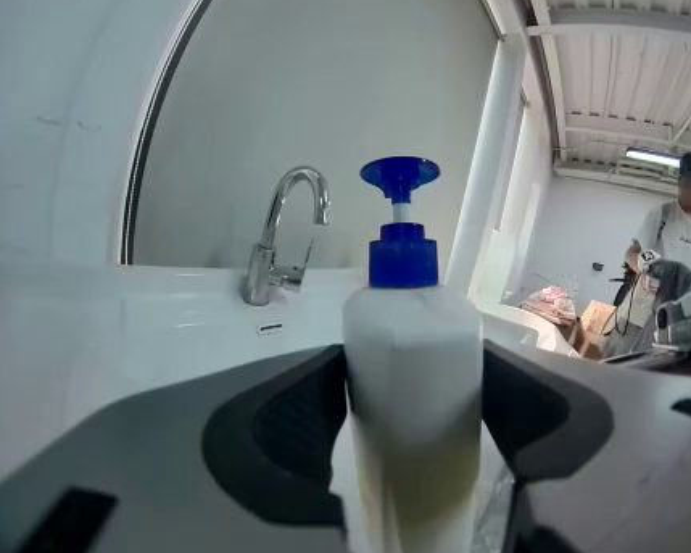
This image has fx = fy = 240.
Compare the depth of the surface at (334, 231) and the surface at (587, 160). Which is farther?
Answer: the surface at (587, 160)
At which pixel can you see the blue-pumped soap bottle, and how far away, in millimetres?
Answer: (411, 407), 80 mm
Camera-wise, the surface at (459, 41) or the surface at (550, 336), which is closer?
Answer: the surface at (459, 41)
